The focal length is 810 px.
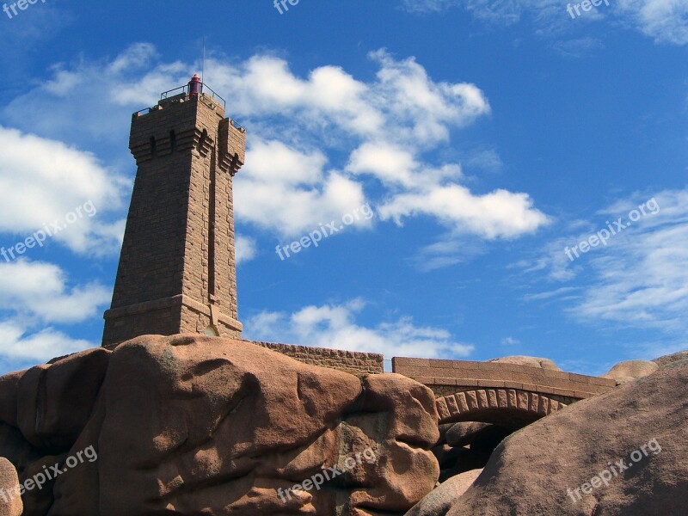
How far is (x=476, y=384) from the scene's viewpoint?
18047 mm

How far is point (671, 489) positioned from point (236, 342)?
28.7 feet

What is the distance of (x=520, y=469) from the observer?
10.7 m

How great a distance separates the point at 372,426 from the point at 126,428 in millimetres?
4617

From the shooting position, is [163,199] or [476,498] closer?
[476,498]

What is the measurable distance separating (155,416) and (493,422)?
848 cm

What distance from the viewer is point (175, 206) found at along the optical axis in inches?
1117

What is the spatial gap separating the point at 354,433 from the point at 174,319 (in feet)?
39.5

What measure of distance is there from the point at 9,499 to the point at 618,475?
28.4 feet

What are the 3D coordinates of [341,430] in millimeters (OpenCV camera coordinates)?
(-41, 3305, 15539)

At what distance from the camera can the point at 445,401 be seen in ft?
57.5

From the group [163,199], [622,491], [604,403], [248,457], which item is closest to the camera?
[622,491]

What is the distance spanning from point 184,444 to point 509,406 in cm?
744

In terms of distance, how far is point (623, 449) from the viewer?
10.2 m

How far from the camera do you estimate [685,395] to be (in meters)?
10.3

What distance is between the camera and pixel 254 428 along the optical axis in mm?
14711

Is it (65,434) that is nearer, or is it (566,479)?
(566,479)

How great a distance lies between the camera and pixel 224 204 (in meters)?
30.2

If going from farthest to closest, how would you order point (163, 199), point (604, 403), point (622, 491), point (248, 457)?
point (163, 199) > point (248, 457) > point (604, 403) > point (622, 491)

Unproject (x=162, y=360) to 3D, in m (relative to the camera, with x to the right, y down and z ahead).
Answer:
(-3.31, 1.88, 14.82)

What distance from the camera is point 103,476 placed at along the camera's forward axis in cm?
1465

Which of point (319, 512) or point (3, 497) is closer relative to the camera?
point (3, 497)

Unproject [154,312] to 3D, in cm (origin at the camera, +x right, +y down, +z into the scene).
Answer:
(-626, 180, 2675)
